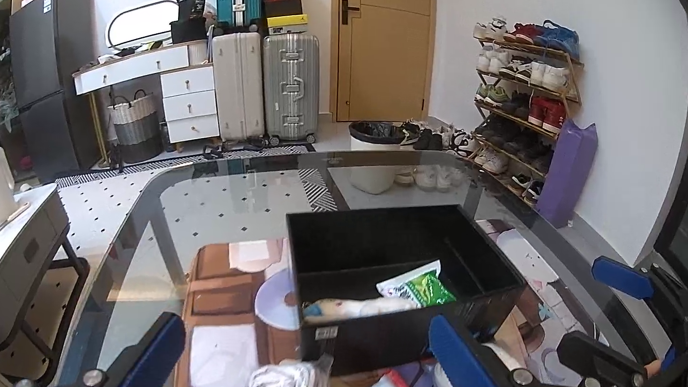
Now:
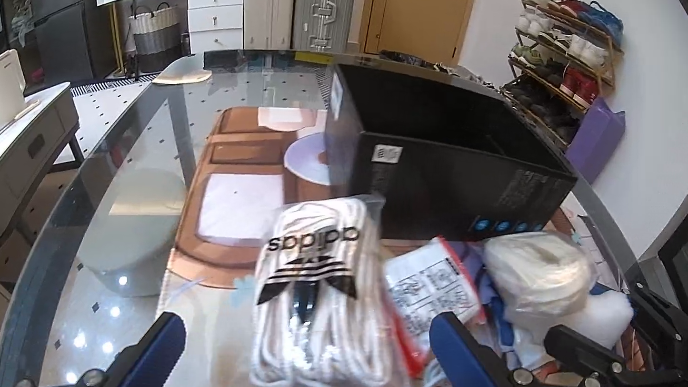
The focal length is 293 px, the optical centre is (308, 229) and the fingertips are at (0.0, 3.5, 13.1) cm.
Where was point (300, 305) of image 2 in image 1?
out of view
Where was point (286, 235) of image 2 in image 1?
out of view
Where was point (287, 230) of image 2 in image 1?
out of view
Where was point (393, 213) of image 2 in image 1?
[346, 358]
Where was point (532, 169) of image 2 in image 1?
[473, 300]
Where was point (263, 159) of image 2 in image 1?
[236, 308]
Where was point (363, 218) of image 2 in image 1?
[313, 382]
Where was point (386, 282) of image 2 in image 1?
out of view
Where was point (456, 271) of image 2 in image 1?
out of view
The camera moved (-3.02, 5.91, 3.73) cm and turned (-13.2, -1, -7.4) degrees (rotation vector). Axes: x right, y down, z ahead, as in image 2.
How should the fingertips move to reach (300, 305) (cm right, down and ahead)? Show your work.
Same point in image 1: out of view, so can't triangulate
Depth by eye ≈ 11.6 cm
Right of the camera = (x - centre x) · depth / focal length = (300 - 308) · 11.6 / 293 = -0.3 cm
Down from the camera = (y - centre y) · depth / focal length = (305 - 229) · 11.6 / 293 = 3.0 cm
Offset = (right, down, depth) - fingertips = (-0.3, 3.0, 11.6) - (0.0, 3.5, 13.1) = (-0.3, -0.5, -1.5) cm
Between the fingers? yes
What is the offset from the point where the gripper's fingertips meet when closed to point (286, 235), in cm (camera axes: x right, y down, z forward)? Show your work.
Same point in image 1: out of view, so can't triangulate
Depth by eye ≈ 14.3 cm
Right of the camera = (x - centre x) · depth / focal length = (286 - 308) · 14.3 / 293 = -1.1 cm
Down from the camera = (y - centre y) · depth / focal length = (235 - 229) · 14.3 / 293 = 0.3 cm
Offset = (right, down, depth) - fingertips = (-1.1, 0.3, 14.3) - (0.0, 3.5, 13.1) = (-1.1, -3.2, 1.2) cm
Between the fingers? no
